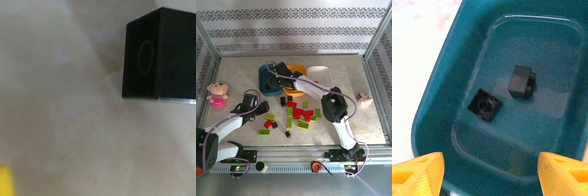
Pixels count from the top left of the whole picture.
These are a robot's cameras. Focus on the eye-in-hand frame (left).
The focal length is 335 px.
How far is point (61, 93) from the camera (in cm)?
12.7
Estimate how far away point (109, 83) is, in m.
0.14
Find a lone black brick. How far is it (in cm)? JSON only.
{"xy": [165, 54], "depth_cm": 11.1}
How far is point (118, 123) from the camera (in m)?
0.14
